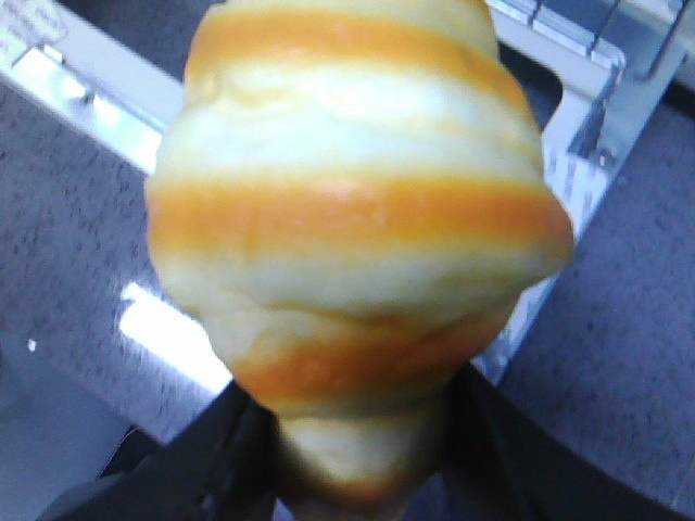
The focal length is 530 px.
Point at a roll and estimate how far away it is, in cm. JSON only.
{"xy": [358, 239], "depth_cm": 7.9}
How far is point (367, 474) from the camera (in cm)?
9.4
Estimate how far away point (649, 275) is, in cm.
24.5
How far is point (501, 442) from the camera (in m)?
0.08
